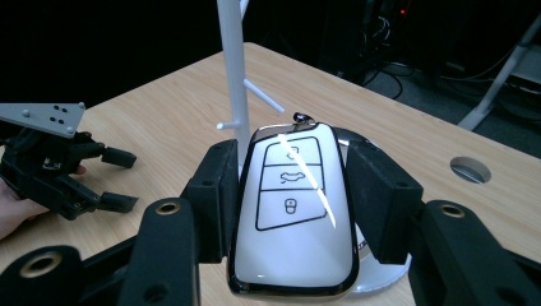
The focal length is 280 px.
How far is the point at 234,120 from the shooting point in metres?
0.323

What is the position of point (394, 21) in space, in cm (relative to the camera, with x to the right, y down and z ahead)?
(80.4, -84.9, 177.3)

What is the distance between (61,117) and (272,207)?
0.928ft

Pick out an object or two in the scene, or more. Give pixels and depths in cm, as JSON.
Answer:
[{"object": "white car key", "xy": [291, 216], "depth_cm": 8.5}]

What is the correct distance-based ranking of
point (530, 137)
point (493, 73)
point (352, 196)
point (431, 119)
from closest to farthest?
point (352, 196), point (431, 119), point (530, 137), point (493, 73)

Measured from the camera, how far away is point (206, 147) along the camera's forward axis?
42.1cm

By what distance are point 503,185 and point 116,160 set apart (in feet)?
1.676

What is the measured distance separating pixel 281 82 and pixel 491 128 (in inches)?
58.12

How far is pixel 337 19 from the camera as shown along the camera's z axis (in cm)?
149.6

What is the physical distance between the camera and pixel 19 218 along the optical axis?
0.961 ft

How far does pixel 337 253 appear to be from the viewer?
0.078 m

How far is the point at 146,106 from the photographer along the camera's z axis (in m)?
0.503

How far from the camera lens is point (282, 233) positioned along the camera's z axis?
0.082 metres

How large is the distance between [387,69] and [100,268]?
82.75 inches

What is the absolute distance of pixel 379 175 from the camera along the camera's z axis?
7.8 centimetres

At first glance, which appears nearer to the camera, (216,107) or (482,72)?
(216,107)

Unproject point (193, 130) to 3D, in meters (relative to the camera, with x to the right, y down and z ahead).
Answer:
(-0.124, -0.036, 0.450)

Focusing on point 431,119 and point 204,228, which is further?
point 431,119
